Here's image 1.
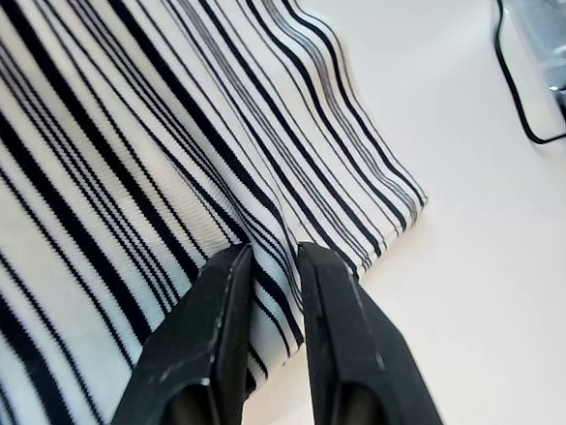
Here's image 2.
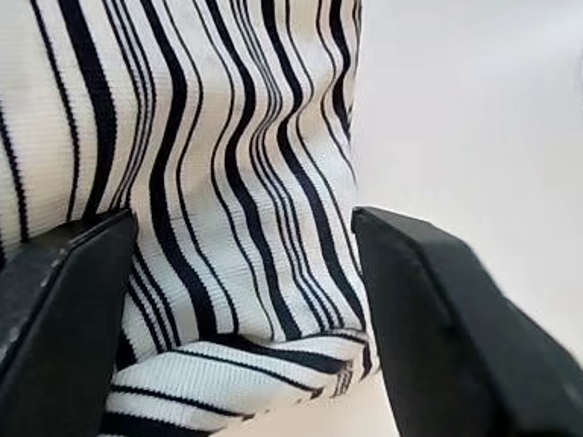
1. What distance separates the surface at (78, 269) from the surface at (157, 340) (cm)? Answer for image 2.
about 3.2 cm
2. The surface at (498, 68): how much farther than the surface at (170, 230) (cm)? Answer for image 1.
about 18.4 cm
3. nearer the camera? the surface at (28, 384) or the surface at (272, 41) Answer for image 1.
the surface at (28, 384)
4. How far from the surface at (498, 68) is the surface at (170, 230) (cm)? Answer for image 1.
about 32.2 cm
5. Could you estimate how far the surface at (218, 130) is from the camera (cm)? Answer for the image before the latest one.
about 10.5 cm
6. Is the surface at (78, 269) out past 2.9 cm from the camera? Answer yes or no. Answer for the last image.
yes
